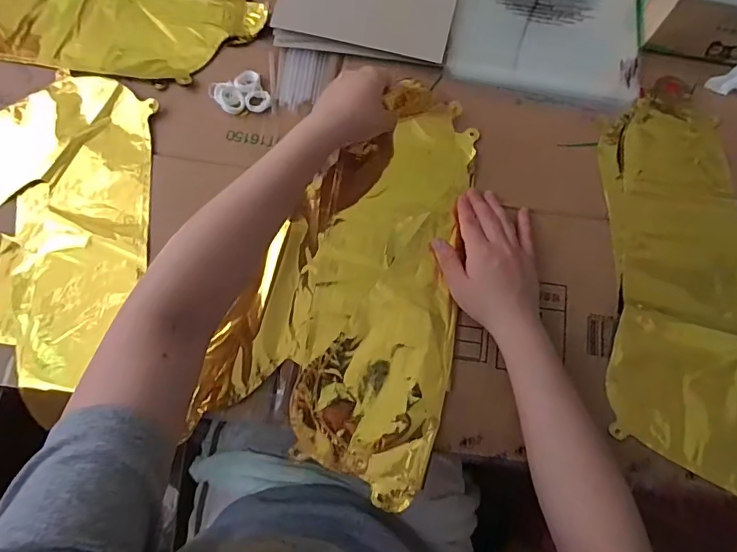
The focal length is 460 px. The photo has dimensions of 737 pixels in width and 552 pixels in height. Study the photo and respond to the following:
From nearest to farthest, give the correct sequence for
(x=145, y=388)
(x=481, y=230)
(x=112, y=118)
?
1. (x=145, y=388)
2. (x=481, y=230)
3. (x=112, y=118)

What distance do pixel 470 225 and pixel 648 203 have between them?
0.200m

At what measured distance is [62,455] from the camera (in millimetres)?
256

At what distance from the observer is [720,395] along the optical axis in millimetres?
453

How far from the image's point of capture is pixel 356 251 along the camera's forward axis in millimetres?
467

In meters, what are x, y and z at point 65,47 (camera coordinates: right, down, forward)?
(-0.339, -0.255, 0.519)

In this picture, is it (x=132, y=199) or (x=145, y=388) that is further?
(x=132, y=199)

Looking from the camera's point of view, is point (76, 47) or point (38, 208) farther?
point (76, 47)

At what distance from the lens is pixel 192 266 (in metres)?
0.342

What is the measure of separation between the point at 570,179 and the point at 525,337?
193 millimetres

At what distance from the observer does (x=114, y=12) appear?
0.531 m

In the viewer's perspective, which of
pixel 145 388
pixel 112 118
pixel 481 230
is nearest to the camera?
pixel 145 388

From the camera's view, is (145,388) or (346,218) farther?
(346,218)

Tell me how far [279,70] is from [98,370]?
36.6 cm

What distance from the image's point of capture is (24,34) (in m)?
0.531

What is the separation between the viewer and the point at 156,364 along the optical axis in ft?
1.006

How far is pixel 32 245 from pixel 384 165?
0.365 meters

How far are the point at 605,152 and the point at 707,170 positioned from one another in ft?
0.357

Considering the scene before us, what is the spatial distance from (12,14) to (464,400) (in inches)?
26.01

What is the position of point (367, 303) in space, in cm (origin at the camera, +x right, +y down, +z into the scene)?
(-0.1, 2.7, 45.2)

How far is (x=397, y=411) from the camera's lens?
0.431 m

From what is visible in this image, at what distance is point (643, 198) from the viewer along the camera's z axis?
48.6 cm

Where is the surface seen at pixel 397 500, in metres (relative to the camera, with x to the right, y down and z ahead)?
(0.026, 0.199, 0.410)
